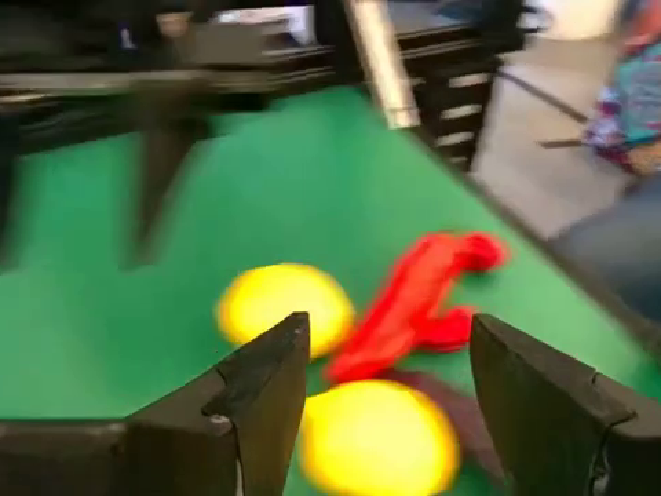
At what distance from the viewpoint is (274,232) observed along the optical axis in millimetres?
333

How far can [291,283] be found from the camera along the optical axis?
0.240 m

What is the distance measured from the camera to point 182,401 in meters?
0.063

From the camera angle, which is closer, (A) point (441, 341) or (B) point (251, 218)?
(A) point (441, 341)

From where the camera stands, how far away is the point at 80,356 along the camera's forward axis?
26.1cm

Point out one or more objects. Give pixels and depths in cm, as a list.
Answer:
- red chili (419,292): 25.0 cm
- table (529,296): 29.1 cm

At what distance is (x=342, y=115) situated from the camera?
0.451 metres

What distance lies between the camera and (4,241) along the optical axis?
7.27 inches

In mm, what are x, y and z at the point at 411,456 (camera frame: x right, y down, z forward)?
(32, 82, 172)

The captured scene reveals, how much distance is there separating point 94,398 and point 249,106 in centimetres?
17.4

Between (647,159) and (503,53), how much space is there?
1.302 meters

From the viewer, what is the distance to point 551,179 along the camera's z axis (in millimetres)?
1525

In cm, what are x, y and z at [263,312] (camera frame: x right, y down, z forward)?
(-3.4, 3.3, 23.2)

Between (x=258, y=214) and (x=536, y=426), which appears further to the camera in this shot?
(x=258, y=214)

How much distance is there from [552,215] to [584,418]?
149.6 cm

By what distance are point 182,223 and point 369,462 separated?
230 millimetres

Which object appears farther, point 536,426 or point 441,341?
point 441,341

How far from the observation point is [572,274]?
30.3 centimetres
